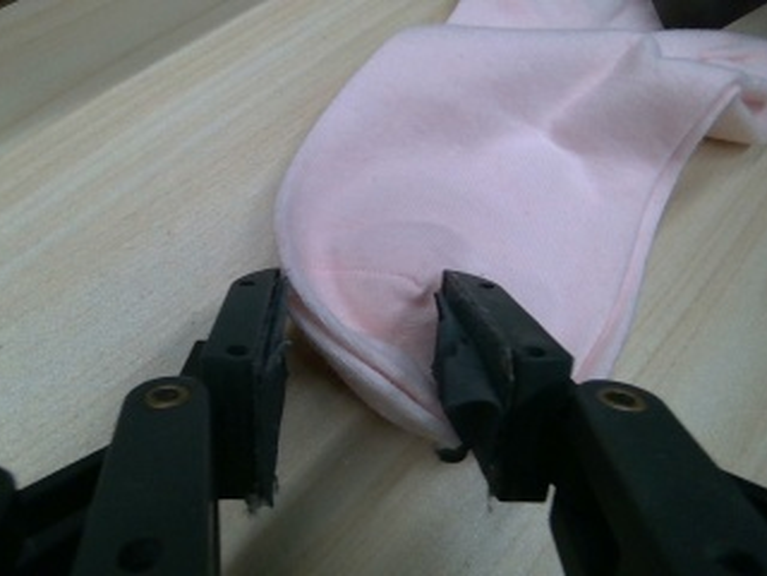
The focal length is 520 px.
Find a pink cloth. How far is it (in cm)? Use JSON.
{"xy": [497, 147], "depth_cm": 12.5}
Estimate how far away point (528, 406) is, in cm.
7.1
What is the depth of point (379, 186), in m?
0.11
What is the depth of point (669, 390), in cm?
12.0
